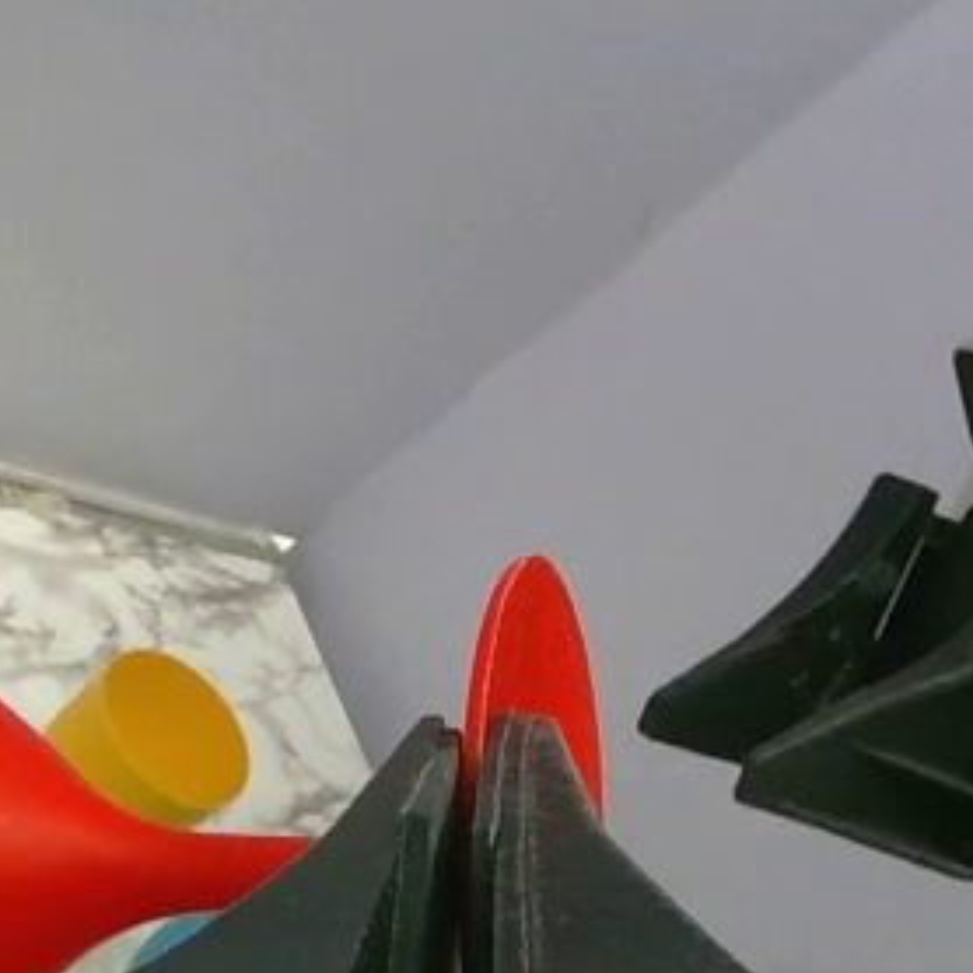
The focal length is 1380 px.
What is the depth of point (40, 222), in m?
0.77
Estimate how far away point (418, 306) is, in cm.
98.2
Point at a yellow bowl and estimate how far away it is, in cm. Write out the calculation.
Location: (148, 729)
Edge pixels: (95, 678), (221, 804)
Size in pixels = √((221 - 95)² + (804 - 678)²) = 178 px
Real size ≈ 7.8 cm
Depth = focal length · real size / size in pixels = 1380 · 7.8 / 178 = 60.5 cm
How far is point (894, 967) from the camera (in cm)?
85.6
